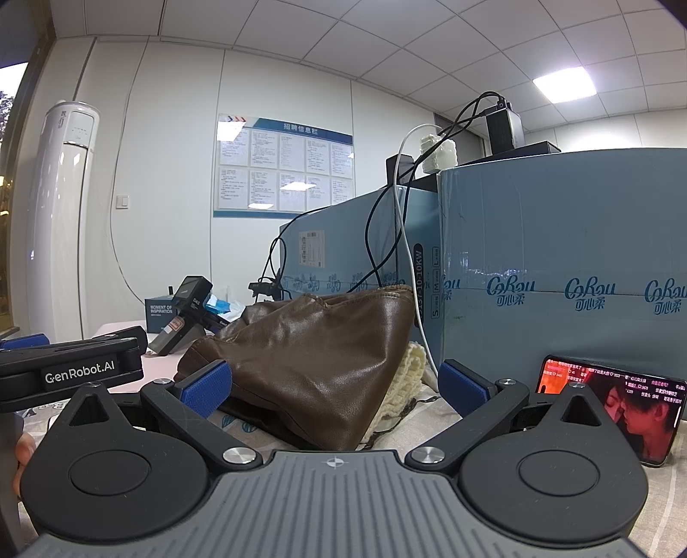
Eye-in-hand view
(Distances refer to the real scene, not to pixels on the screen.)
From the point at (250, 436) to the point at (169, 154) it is 2.1 meters.
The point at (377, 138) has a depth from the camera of 2.7 meters.
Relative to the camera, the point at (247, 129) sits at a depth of 2.1 meters.
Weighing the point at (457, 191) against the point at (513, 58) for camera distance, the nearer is the point at (457, 191).
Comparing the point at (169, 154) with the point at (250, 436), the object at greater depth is the point at (169, 154).
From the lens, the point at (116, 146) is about 1.6 meters away.
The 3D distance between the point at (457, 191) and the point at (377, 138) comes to 2.7 meters.
